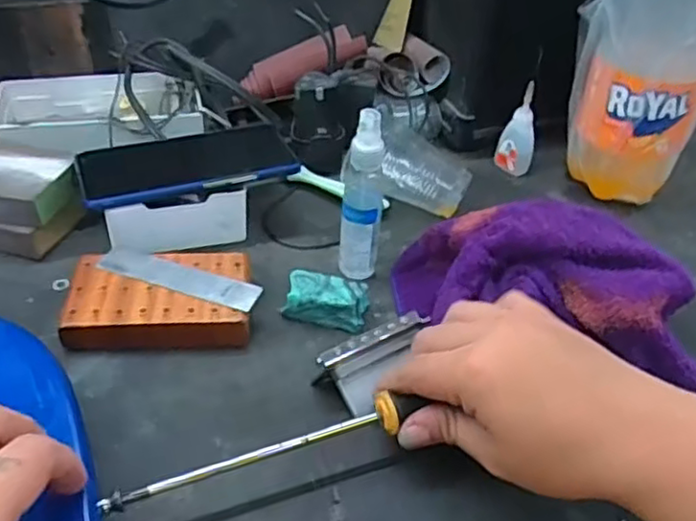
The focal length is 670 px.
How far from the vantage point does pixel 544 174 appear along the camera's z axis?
649 mm

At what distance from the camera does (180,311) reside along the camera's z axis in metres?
0.45

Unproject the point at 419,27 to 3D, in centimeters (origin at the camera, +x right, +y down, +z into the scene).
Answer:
(7.3, -23.8, 68.1)

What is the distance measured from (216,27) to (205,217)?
0.23 metres

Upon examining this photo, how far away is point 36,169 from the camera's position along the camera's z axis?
0.52 metres

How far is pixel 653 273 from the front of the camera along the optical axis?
44.3 centimetres

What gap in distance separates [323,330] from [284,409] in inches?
2.89

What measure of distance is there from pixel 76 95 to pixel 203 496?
0.43m

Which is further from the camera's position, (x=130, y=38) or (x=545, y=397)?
(x=130, y=38)

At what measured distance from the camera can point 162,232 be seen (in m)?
0.52

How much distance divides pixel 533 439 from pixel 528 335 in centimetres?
5.3

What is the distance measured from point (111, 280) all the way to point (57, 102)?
10.26 inches

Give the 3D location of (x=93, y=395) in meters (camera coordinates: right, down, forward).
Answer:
(-0.160, 0.085, 0.420)

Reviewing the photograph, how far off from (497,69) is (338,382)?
1.121 ft

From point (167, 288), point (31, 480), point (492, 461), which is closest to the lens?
point (31, 480)

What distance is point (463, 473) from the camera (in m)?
0.39

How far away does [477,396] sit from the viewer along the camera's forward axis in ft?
1.11

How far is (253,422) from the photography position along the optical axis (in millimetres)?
416

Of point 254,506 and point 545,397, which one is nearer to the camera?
point 545,397

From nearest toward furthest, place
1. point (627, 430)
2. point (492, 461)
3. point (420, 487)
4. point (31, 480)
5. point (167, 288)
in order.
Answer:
point (31, 480)
point (627, 430)
point (492, 461)
point (420, 487)
point (167, 288)

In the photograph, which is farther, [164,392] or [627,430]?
[164,392]

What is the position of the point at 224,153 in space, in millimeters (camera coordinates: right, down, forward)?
(-117, -102, 638)

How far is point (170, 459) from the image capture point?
390 millimetres
